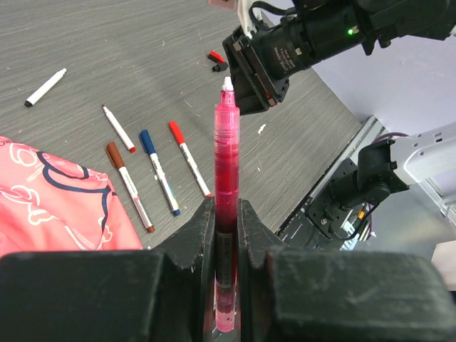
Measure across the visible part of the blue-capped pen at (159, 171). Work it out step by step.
True span ~ 13.8 cm
Edges: (142, 131), (178, 214)
Apparent span = sqrt((178 - 142)**2 + (214 - 131)**2) = 90 px
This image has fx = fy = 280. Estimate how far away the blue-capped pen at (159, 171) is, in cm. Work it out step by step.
Distance = focal length * true span / apparent span = 280 * 13.8 / 90 = 42.9 cm
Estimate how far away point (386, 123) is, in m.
0.738
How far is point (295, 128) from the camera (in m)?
0.594
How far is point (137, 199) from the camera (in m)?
0.384
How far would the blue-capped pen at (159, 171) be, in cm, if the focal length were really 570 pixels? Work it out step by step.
Distance = focal length * true span / apparent span = 570 * 13.8 / 90 = 87.4 cm
